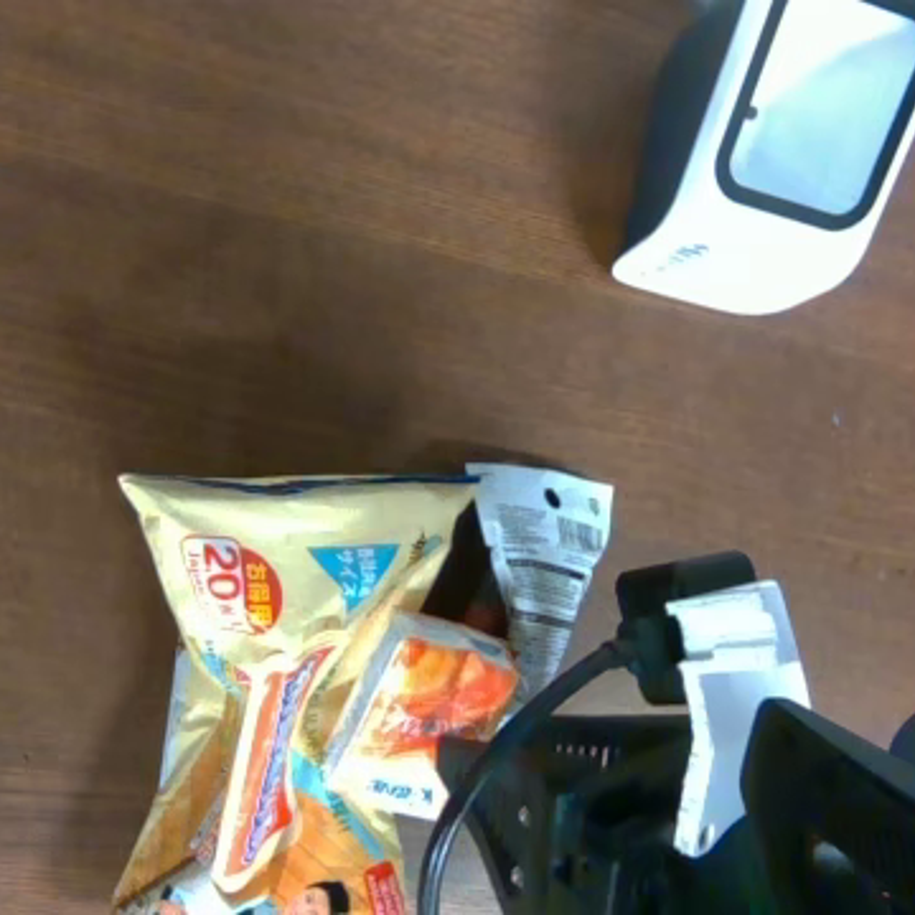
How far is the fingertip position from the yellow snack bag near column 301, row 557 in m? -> 0.191
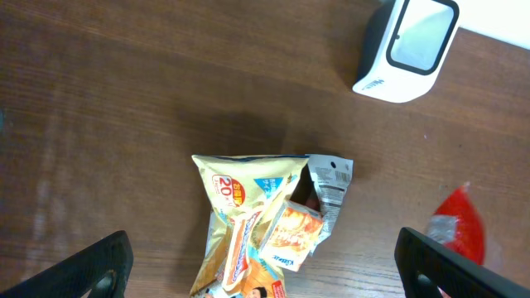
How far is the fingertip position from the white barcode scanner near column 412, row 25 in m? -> 0.333
